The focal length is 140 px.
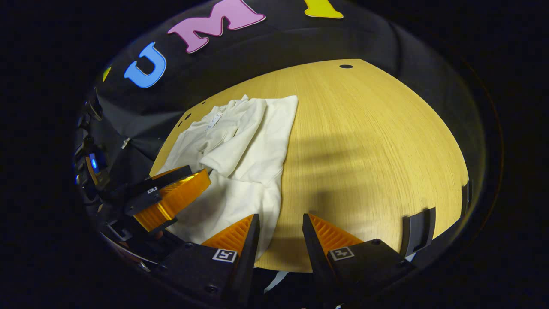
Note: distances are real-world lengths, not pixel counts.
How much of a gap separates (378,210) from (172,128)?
1.134 meters

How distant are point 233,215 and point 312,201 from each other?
0.131 meters

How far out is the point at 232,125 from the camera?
35.3cm

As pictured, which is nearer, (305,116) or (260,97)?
(305,116)

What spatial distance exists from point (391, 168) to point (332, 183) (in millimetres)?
104

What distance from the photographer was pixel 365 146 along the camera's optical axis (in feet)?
0.634

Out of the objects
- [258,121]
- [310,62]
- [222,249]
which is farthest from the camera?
[310,62]

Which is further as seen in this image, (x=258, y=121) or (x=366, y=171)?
(x=258, y=121)

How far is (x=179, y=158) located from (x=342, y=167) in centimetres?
41.2

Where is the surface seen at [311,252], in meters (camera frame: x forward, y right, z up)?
(0.080, 0.028, -0.084)

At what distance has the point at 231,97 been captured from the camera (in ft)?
1.737

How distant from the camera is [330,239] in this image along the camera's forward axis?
0.286 feet

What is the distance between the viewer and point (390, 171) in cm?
15.4

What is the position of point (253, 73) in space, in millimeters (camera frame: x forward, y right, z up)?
(557, -107, 479)

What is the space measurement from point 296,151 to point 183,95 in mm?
752

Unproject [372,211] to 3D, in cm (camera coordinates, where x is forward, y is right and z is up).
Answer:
(13.7, 13.3, -8.3)

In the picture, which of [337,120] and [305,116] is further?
[305,116]

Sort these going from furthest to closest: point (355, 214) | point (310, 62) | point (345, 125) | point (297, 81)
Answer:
point (310, 62) > point (297, 81) > point (345, 125) > point (355, 214)

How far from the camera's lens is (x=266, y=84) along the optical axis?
0.477 metres

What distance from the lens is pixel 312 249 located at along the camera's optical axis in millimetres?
79

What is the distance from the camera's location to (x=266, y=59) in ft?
1.542

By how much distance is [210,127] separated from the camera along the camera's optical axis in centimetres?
42.2

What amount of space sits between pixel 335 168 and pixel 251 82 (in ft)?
1.926
